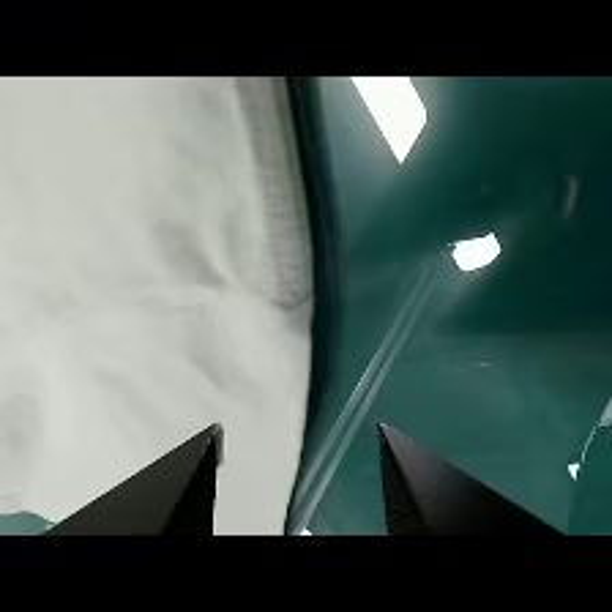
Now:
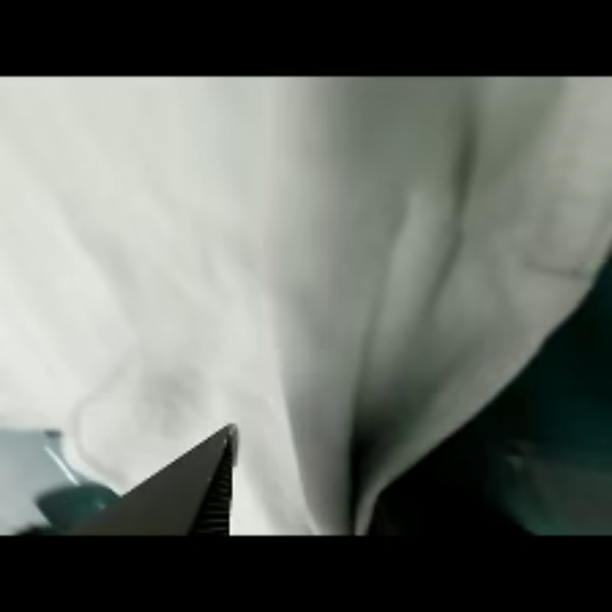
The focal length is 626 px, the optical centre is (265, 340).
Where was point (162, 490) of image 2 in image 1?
on the gripper
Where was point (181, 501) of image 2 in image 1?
on the gripper
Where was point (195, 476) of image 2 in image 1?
on the gripper
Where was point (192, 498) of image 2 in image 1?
on the gripper
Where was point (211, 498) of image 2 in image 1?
on the gripper
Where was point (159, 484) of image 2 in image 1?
on the gripper
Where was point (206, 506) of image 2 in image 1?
on the gripper
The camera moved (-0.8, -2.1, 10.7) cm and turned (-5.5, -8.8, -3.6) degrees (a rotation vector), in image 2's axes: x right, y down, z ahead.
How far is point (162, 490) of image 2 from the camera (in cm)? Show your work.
In image 1: it moves with the camera, so can't triangulate
Estimated depth ≈ 12.6 cm
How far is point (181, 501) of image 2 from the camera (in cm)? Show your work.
In image 1: it moves with the camera, so can't triangulate
Estimated depth ≈ 12.2 cm
